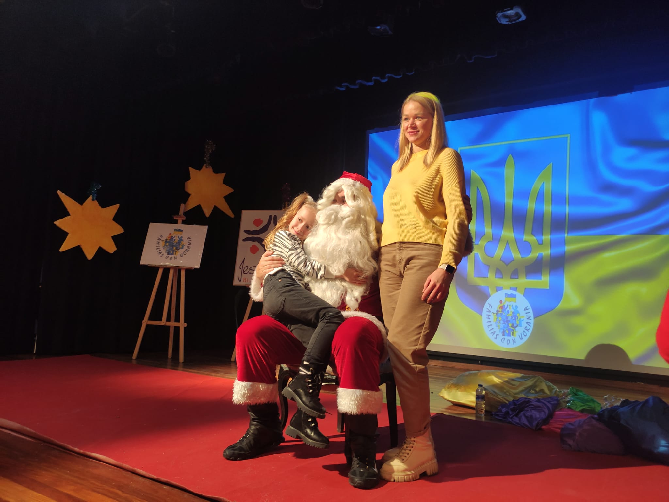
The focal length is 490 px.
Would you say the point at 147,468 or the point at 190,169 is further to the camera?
the point at 190,169

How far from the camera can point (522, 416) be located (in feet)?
8.61

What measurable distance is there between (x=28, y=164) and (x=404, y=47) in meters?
3.52

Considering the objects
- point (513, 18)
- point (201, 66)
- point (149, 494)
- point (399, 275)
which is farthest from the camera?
point (201, 66)

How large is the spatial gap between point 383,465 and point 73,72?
4538mm

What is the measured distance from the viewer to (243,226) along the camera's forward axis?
16.8ft

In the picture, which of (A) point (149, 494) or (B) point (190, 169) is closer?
(A) point (149, 494)

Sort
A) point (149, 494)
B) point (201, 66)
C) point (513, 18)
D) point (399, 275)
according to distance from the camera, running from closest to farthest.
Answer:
point (149, 494), point (399, 275), point (513, 18), point (201, 66)

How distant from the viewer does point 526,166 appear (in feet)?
13.8

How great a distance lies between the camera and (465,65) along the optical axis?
183 inches

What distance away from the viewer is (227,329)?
5.76 meters

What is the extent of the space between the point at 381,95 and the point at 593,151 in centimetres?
214

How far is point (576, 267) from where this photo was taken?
395 cm

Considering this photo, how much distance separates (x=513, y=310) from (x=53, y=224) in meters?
4.15

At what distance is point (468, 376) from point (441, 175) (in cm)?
177

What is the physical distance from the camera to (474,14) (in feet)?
12.9

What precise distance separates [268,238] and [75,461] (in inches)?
47.0

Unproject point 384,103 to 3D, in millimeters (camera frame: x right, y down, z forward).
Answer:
(523, -1533, 5086)

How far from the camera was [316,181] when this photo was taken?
18.2 ft

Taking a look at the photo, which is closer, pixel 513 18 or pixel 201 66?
pixel 513 18

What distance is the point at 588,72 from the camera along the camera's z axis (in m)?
4.06

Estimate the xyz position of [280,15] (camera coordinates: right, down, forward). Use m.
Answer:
(-0.46, -1.99, 4.16)

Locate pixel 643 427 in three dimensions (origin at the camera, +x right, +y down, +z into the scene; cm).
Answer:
(131, 75, 207)
